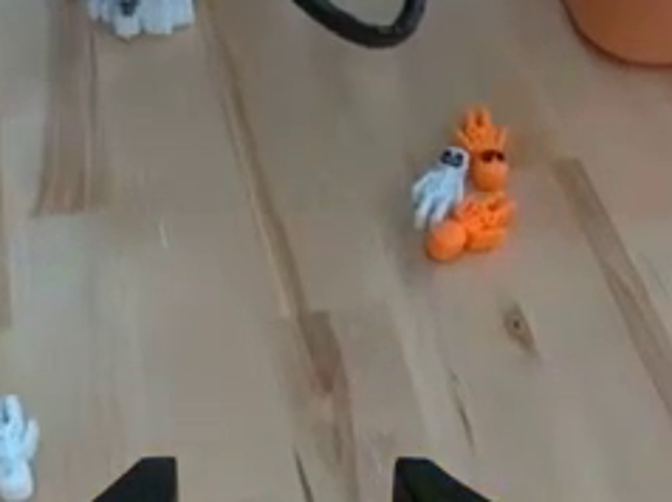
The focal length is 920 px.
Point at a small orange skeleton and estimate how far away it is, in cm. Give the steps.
Location: (467, 229)
Edges: (415, 188), (505, 181)
Size in pixels = sqrt((505 - 415)^2 + (188 - 181)^2) = 90 px
Real size ≈ 3.4 cm
Distance from the camera = focal length * real size / size in pixels = 920 * 3.4 / 90 = 34.8 cm
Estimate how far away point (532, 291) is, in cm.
31.9
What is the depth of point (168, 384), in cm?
31.0
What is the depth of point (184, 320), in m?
0.32
